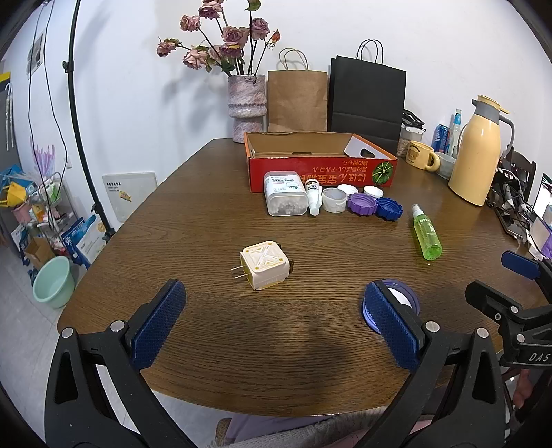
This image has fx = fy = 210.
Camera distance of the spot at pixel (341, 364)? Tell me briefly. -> The depth of the spot at pixel (341, 364) is 15.3 centimetres.
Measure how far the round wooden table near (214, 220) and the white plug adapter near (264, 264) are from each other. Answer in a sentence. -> Taking depth into account, the round wooden table near (214, 220) and the white plug adapter near (264, 264) are 14.8 centimetres apart.
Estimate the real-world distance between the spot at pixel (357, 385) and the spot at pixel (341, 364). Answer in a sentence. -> The 3D distance between the spot at pixel (357, 385) and the spot at pixel (341, 364) comes to 2.8 centimetres.
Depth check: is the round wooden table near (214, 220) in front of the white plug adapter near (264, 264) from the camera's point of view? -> no
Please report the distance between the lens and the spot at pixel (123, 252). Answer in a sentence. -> Looking through the camera, the spot at pixel (123, 252) is about 25.7 centimetres away.
